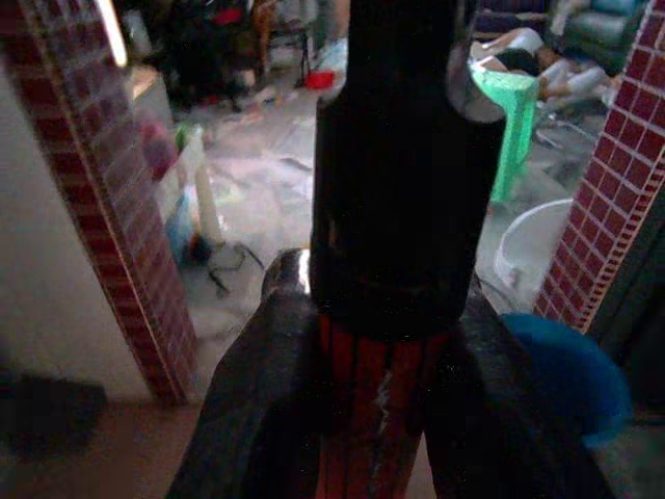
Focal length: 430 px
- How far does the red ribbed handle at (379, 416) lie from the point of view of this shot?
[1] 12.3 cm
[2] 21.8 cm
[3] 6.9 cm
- [3] 6.9 cm
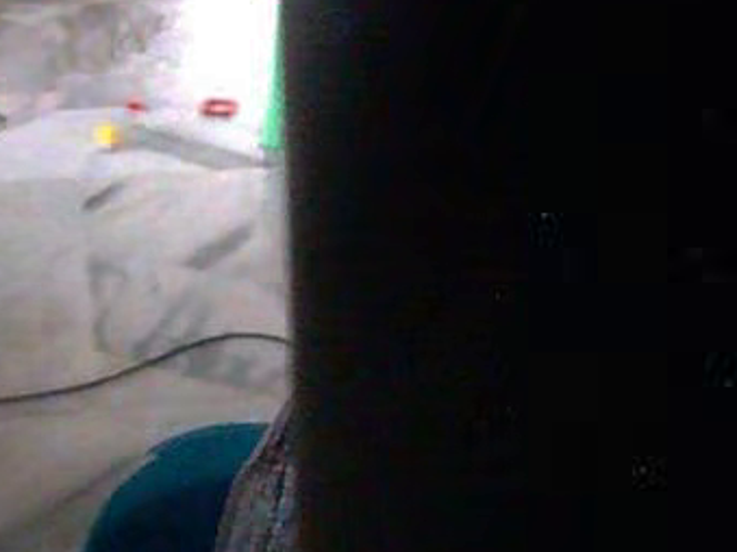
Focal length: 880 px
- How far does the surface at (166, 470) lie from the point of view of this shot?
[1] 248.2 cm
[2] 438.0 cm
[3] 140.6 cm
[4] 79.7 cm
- [4] 79.7 cm
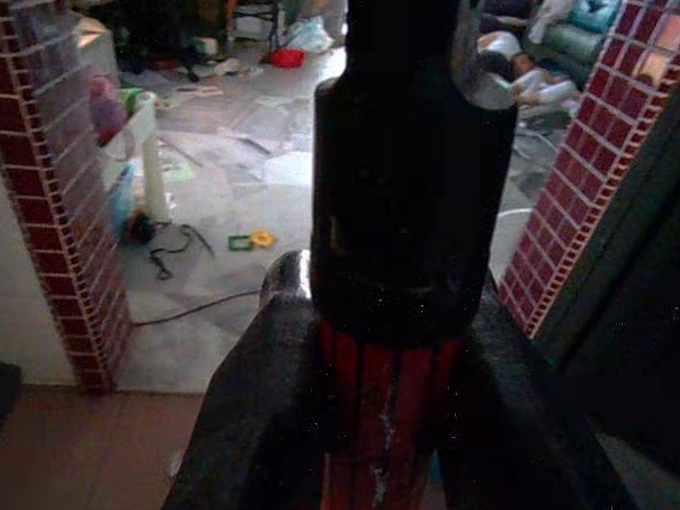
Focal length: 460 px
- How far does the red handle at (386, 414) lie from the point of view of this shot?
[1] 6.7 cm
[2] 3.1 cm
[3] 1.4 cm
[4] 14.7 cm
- [1] 6.7 cm
